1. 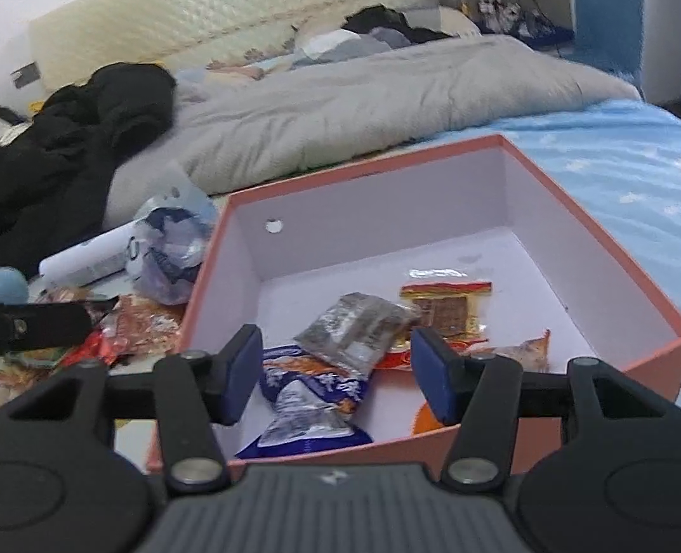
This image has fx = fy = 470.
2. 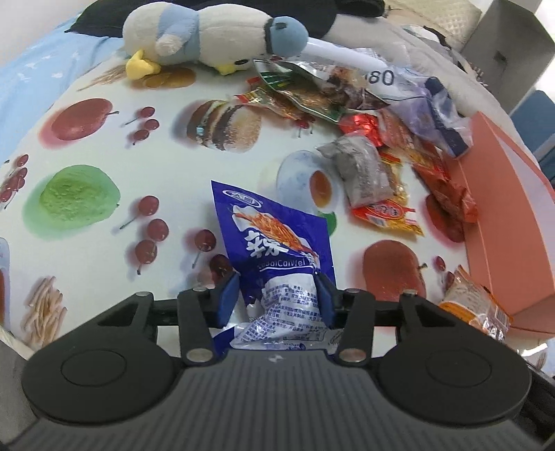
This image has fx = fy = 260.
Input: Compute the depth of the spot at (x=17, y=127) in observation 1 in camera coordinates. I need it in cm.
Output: 168.4 centimetres
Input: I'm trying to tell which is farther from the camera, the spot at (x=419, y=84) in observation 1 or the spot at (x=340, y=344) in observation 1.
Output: the spot at (x=419, y=84) in observation 1
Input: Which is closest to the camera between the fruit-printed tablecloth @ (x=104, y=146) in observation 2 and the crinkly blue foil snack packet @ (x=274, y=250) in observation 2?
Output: the crinkly blue foil snack packet
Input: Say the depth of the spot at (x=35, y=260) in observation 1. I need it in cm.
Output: 66.4 centimetres
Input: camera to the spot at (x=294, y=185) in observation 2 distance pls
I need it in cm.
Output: 26.3 centimetres
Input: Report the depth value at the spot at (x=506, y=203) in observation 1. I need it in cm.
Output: 50.7 centimetres
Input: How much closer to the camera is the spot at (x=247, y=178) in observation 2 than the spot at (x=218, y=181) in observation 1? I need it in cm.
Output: 50.4 centimetres
